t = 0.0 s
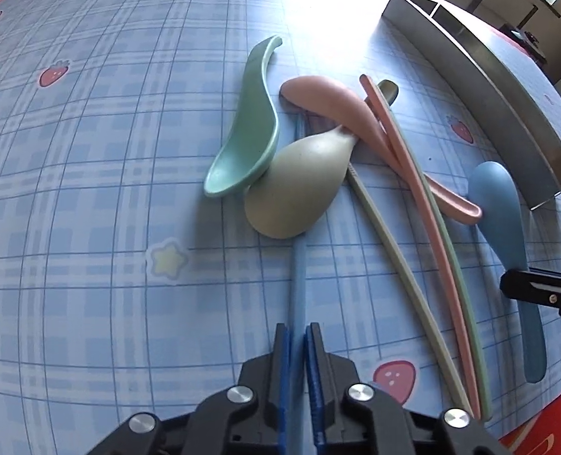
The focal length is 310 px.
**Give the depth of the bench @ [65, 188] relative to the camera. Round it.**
Roughly 13 cm

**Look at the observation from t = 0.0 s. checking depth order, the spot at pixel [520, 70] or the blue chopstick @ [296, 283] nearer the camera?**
The blue chopstick @ [296, 283]

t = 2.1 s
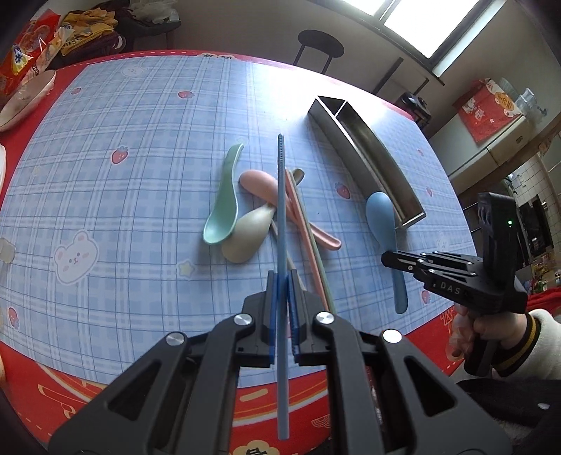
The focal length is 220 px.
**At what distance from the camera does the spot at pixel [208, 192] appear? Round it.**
Roughly 24 cm

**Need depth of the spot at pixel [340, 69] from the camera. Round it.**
Roughly 112 cm

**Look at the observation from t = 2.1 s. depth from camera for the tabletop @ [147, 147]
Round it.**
Roughly 23 cm

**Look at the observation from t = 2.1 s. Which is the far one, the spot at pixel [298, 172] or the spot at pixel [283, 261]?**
The spot at pixel [298, 172]

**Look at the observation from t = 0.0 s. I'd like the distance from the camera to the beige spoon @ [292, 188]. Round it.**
Roughly 14 cm

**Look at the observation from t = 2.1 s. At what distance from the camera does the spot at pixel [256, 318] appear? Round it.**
Roughly 8 cm

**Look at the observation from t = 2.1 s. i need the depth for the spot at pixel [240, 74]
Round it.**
Roughly 37 cm

